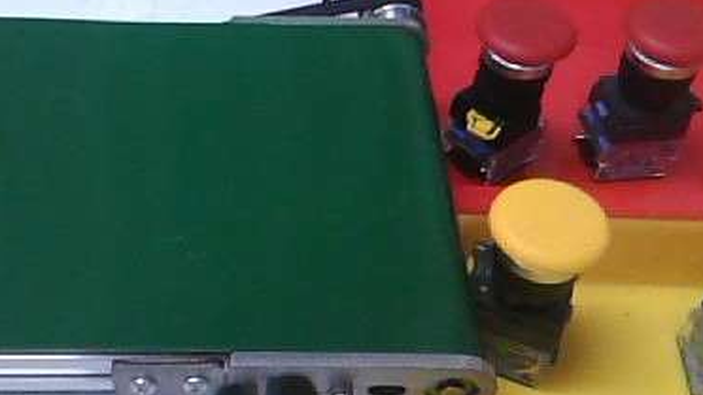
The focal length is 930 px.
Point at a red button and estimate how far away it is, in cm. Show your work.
Pixel: (524, 31)
Endpoints: (479, 30), (575, 30)
Size in pixels = 575 - 479 = 96 px
Real size ≈ 3.6 cm
Distance from the camera = focal length * real size / size in pixels = 930 * 3.6 / 96 = 34.9 cm
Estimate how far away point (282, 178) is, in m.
0.316
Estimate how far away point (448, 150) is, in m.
0.403
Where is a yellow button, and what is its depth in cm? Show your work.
Pixel: (550, 225)
Endpoints: (510, 188), (588, 265)
Size in pixels = sqrt((588 - 510)^2 + (265 - 188)^2) = 110 px
Real size ≈ 3.5 cm
Distance from the camera = focal length * real size / size in pixels = 930 * 3.5 / 110 = 29.6 cm
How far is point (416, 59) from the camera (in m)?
0.357
